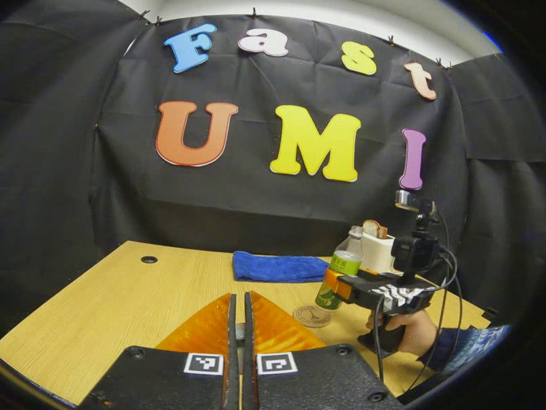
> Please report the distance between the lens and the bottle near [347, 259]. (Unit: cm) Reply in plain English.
The bottle near [347, 259] lies at roughly 34.2 centimetres from the camera.
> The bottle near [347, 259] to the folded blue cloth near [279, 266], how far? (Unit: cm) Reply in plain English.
The distance of the bottle near [347, 259] from the folded blue cloth near [279, 266] is about 34.2 centimetres.
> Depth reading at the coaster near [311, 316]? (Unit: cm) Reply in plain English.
From the viewpoint of this photo, the coaster near [311, 316] is 41.5 centimetres away.
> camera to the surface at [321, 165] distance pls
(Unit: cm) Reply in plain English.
The surface at [321, 165] appears at a camera distance of 77.2 centimetres.
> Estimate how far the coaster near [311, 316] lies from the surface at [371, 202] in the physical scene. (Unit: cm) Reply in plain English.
Going straight from the surface at [371, 202] to the coaster near [311, 316] covers 55.8 centimetres.
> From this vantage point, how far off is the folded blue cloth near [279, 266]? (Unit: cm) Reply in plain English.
Seen from the camera, the folded blue cloth near [279, 266] lies at a depth of 64.8 centimetres.
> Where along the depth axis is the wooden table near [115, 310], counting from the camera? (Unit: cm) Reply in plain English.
The wooden table near [115, 310] sits 29.5 centimetres from the camera.
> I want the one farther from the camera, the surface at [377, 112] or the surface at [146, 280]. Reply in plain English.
Depth comparison of the surface at [377, 112] and the surface at [146, 280]: the farther is the surface at [377, 112].
